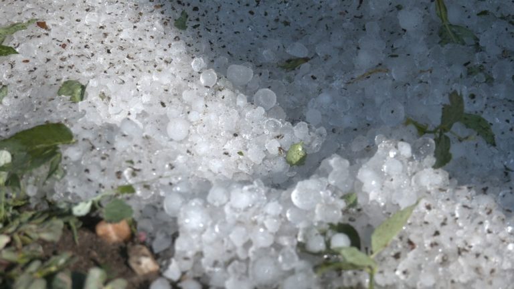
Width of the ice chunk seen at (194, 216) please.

20 millimeters

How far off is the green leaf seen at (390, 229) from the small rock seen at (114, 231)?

181 millimeters

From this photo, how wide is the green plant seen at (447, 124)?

48 millimeters

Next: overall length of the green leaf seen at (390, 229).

47 millimeters

